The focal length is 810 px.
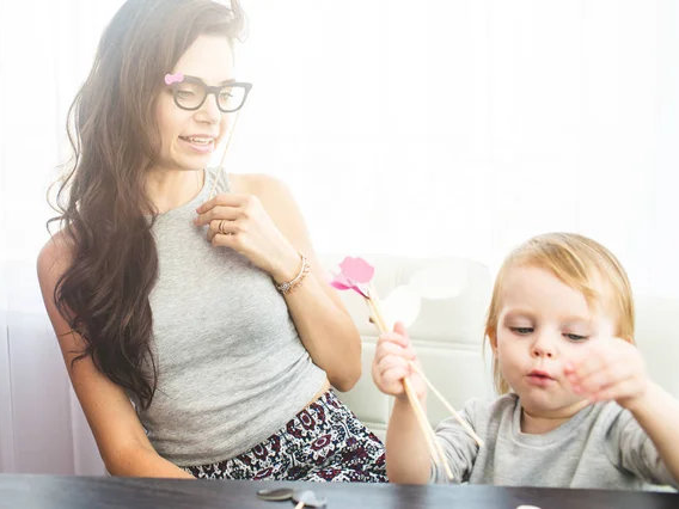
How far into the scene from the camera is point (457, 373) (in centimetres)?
162

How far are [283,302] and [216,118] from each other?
0.34 m

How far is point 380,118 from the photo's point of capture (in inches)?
74.1

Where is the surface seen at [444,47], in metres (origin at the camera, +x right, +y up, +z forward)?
(0.24, 0.47, 1.82)

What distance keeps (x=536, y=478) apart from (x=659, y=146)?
0.92m

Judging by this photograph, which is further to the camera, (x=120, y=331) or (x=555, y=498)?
(x=120, y=331)

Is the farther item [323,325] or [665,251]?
[665,251]

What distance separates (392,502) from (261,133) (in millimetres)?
1275

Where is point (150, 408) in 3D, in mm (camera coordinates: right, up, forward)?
(-323, -262, 1383)

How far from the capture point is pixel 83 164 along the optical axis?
1.42 meters

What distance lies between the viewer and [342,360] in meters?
1.49

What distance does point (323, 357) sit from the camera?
1.48m

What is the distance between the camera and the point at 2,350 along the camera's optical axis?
2038 mm

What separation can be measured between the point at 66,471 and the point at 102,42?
3.98 feet

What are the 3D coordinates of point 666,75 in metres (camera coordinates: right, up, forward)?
(0.70, 0.38, 1.71)

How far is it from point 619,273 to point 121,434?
0.81 m

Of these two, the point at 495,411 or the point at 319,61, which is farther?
the point at 319,61

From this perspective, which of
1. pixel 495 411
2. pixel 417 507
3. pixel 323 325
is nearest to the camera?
pixel 417 507

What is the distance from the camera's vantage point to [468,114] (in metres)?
1.82

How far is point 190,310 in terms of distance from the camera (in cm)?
136

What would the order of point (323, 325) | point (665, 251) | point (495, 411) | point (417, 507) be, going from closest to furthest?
1. point (417, 507)
2. point (495, 411)
3. point (323, 325)
4. point (665, 251)

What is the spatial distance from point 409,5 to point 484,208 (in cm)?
49

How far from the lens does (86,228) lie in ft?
4.54
